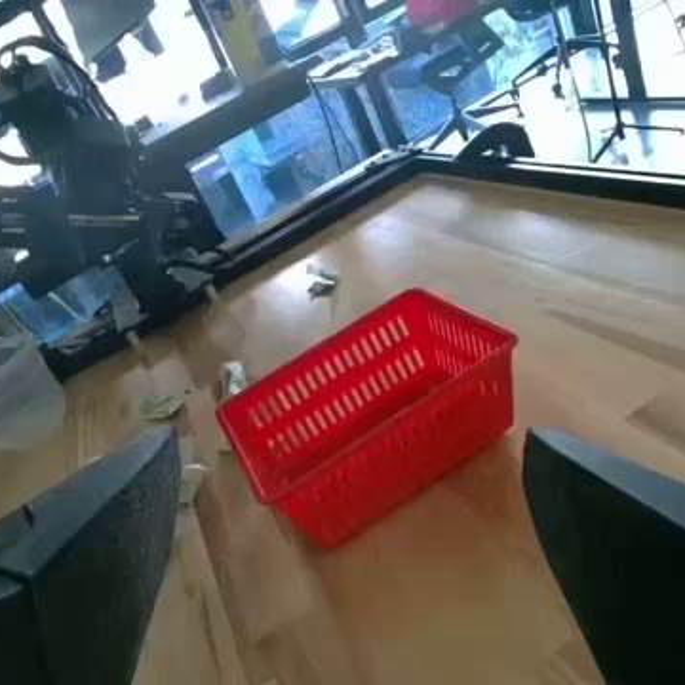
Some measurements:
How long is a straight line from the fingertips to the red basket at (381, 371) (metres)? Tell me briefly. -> 0.297 meters, roughly.
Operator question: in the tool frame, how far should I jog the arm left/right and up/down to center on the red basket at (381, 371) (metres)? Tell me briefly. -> Move 0.044 meters to the right and 0.102 meters down.
